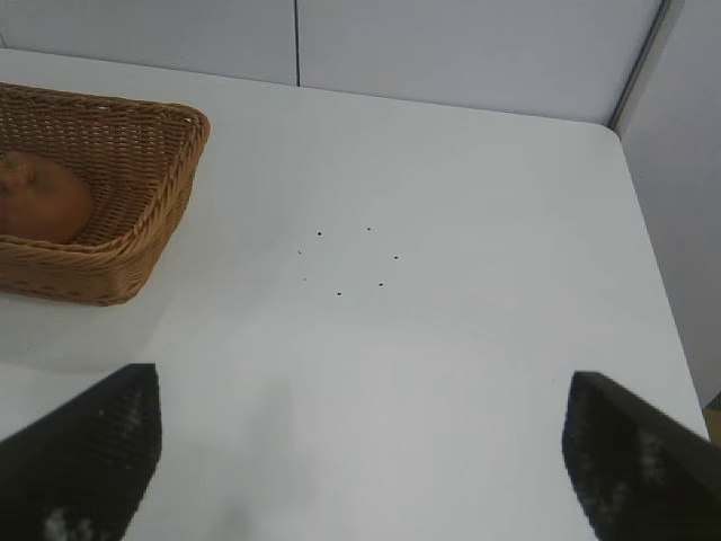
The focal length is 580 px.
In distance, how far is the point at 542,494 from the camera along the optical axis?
0.366 m

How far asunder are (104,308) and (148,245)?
0.082 metres

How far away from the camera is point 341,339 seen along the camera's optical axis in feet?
1.453

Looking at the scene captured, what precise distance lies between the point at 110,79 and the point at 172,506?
53.7 centimetres

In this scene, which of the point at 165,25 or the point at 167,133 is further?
the point at 165,25

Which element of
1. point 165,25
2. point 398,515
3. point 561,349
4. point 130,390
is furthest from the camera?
point 165,25

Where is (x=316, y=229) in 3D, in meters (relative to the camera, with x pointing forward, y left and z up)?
(0.532, 0.044, 0.026)

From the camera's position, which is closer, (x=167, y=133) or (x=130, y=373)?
(x=130, y=373)

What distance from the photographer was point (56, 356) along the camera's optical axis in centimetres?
41.3

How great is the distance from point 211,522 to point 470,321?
239 mm

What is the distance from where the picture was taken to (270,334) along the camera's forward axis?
441 millimetres

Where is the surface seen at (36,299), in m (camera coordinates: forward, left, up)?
(0.448, 0.251, -0.032)

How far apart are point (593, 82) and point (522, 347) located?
0.379 meters

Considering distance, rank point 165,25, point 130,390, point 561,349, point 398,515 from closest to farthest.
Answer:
point 130,390, point 398,515, point 561,349, point 165,25

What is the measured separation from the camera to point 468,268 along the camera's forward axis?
50.9cm

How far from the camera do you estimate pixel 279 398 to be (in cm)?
40.2

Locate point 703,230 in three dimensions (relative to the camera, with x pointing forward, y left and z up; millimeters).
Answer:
(716, -416, 34)

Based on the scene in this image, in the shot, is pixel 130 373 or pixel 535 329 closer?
pixel 130 373

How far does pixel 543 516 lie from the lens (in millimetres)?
356

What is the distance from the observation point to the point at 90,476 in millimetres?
93

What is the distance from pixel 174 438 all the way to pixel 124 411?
0.298 metres

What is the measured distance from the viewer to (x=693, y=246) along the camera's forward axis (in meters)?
0.734

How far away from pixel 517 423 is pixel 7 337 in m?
0.369
